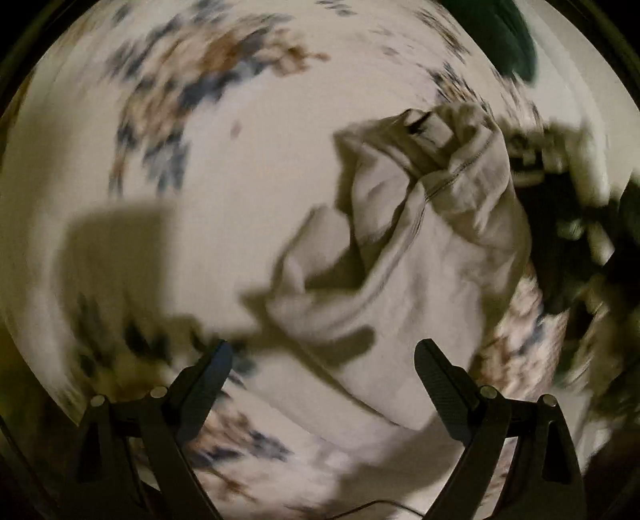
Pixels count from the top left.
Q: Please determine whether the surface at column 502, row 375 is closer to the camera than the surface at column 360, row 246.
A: no
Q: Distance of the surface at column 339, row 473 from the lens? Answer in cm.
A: 15.6cm
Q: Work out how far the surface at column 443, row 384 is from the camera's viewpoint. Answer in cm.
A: 8.1cm
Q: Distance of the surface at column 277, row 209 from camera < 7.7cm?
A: no
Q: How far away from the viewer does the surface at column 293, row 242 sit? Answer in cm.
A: 14.5cm
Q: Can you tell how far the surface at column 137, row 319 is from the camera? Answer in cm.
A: 11.0cm
